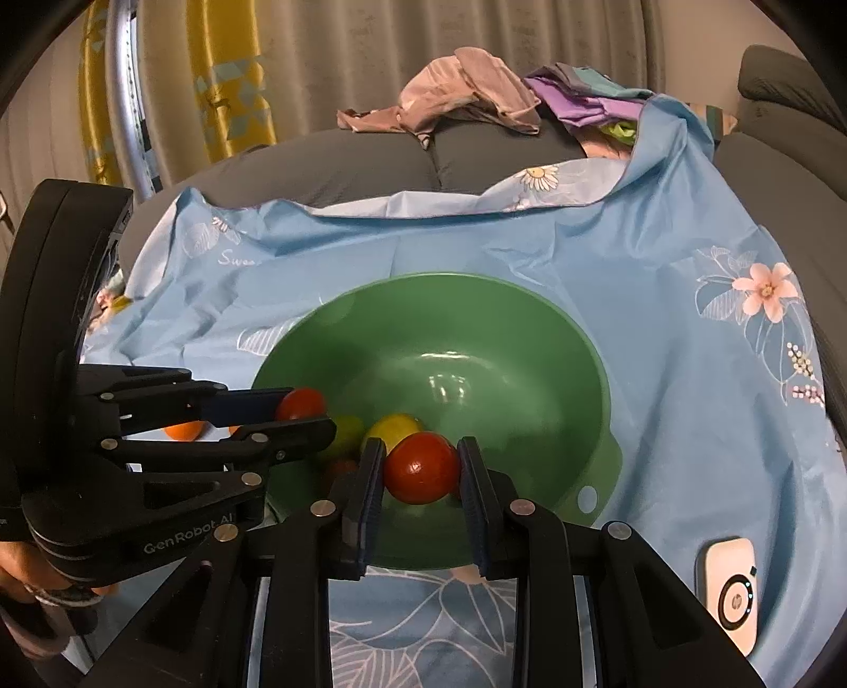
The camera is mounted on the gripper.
[request] The red tomato at 422,469 width, in mm? Tell me briefly.
[reply] The estimated width of the red tomato at 422,469 is 27mm.
[request] Tell me the distance between the green plastic bowl at 471,354 and the yellow fruit at 392,428. In mm, please. Answer in a sentence.
[reply] In the real scene, the green plastic bowl at 471,354 and the yellow fruit at 392,428 are separated by 98mm, point to point.
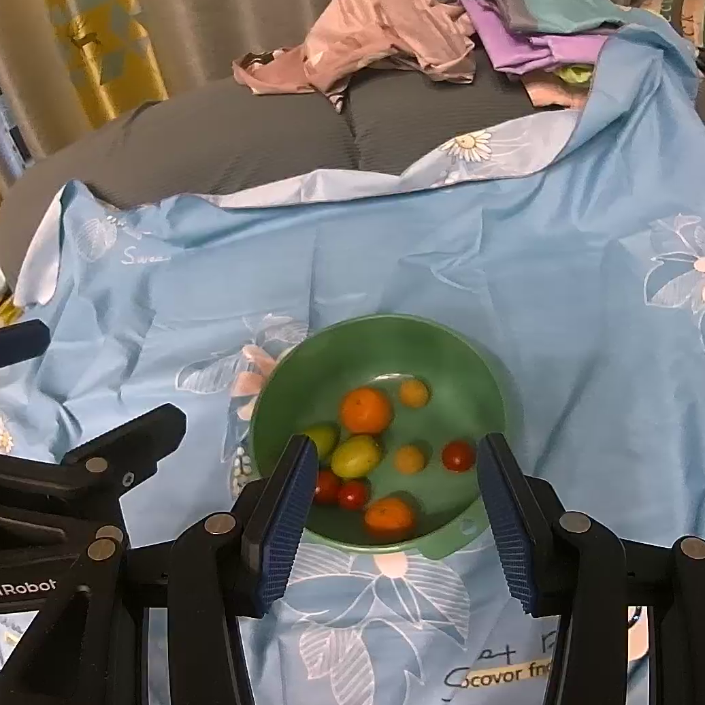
[request] The smaller orange at 367,408 width, in mm? Tell me briefly.
[reply] The estimated width of the smaller orange at 367,408 is 48mm.
[request] Tell me the distance between the small yellow fruit at 409,460 and the smaller orange at 367,408. In mm, please. Answer in a sentence.
[reply] In the real scene, the small yellow fruit at 409,460 and the smaller orange at 367,408 are separated by 58mm, point to point.
